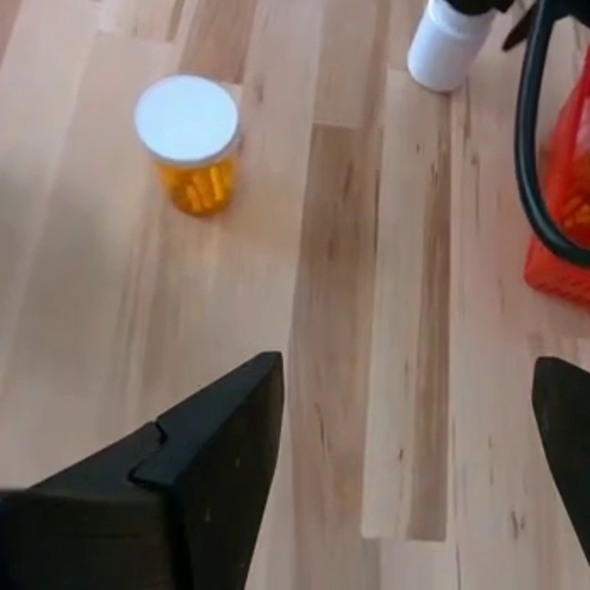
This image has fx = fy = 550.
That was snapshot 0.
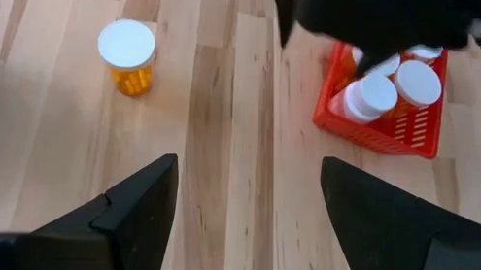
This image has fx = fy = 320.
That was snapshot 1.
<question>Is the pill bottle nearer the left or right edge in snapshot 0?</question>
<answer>left</answer>
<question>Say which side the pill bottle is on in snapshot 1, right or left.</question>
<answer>right</answer>
